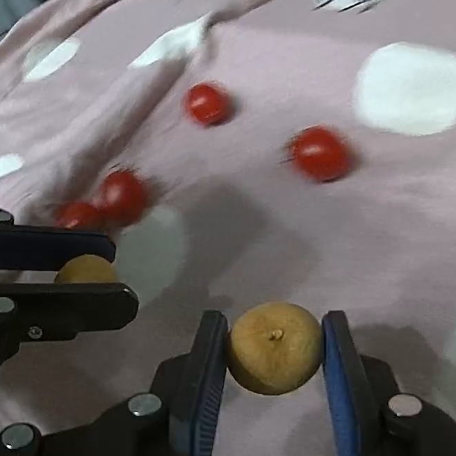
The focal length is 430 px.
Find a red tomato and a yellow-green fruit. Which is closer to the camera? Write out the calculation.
Red tomato: pixel (320, 153), depth ≈ 21.5 cm
Yellow-green fruit: pixel (277, 338), depth ≈ 10.3 cm
Compare the depths: 10.3 < 21.5
Closer to the camera: yellow-green fruit
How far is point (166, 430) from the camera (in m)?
0.072
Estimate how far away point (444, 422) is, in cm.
7.0
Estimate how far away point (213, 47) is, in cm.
29.8
